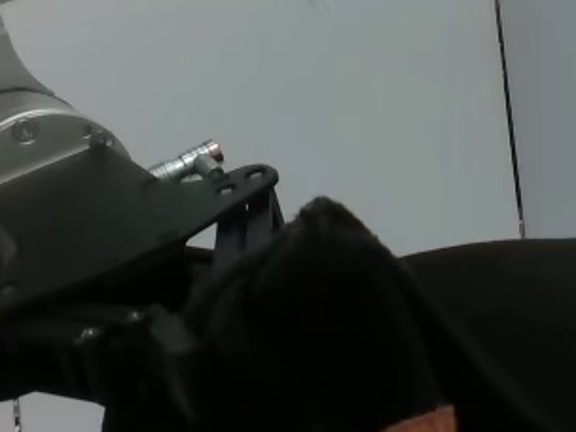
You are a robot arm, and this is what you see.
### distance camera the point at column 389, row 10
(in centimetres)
89.0

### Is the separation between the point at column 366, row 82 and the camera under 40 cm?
No.

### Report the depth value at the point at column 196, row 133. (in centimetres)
84.6

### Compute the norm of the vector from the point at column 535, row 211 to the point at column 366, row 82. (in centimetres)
17.4

